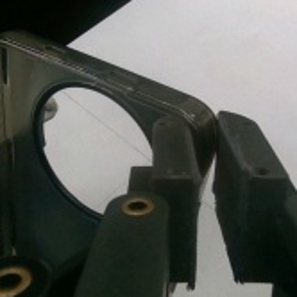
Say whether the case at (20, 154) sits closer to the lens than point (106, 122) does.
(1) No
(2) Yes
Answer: 2
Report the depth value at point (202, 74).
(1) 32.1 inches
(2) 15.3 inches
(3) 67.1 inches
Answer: 2
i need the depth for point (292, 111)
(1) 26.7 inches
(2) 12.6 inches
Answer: 2
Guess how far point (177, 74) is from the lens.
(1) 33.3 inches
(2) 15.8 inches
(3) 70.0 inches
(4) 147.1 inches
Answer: 2
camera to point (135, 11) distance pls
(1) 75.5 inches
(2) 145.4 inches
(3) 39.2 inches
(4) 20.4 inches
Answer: 4
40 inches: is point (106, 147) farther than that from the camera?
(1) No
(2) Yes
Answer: 1
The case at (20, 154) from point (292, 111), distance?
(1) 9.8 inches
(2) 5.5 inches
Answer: 1
